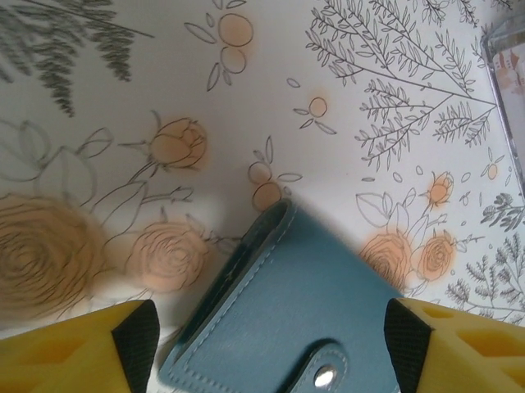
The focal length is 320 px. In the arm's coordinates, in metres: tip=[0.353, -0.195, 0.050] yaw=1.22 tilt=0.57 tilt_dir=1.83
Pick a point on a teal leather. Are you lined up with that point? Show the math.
Teal leather: pixel (294, 306)
Spot straight below the gripper: (249, 293)
Gap right in the image ~ 0.017 m
Gap up in the image ~ -0.009 m
Image right, in the arm's axes = (cos(yaw), sin(yaw)) = (cos(1.22), sin(1.22)) = (0.344, 0.939)
Image up, in the arm's axes = (-sin(yaw), cos(yaw)) = (-0.939, 0.344)
Move = gap right * image right + gap up * image up = 0.017 * (0.344, 0.939) + (-0.009) * (-0.939, 0.344) = (0.014, 0.013) m
Target = tip + move = (0.353, -0.195) + (0.014, 0.013) = (0.367, -0.182) m
Distance to move = sqrt(0.014**2 + 0.013**2) = 0.019 m
Lined up (within 0.02 m)? 0.019 < 0.02, so yes
